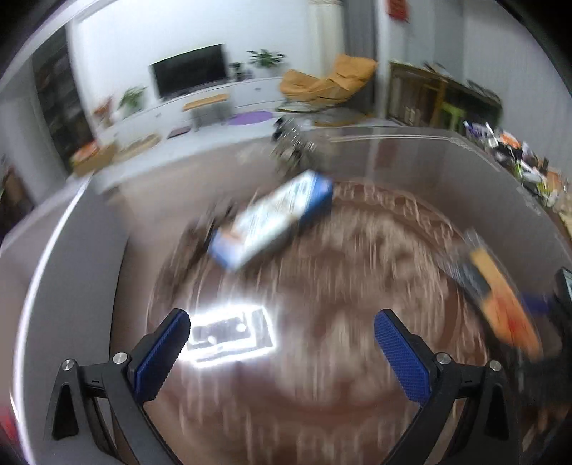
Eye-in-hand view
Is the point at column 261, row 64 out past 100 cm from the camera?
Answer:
yes
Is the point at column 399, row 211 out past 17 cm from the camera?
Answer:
yes
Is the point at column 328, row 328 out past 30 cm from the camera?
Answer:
no
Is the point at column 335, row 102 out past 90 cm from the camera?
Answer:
yes
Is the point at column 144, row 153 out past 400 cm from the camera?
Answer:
no
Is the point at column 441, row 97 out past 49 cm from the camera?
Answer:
yes
